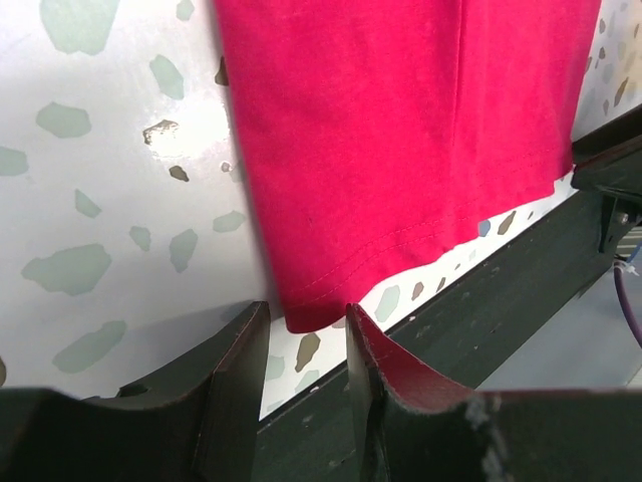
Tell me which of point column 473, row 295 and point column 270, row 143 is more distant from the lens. point column 473, row 295
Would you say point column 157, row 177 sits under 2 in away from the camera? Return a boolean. false
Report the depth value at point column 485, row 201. 8.1 in
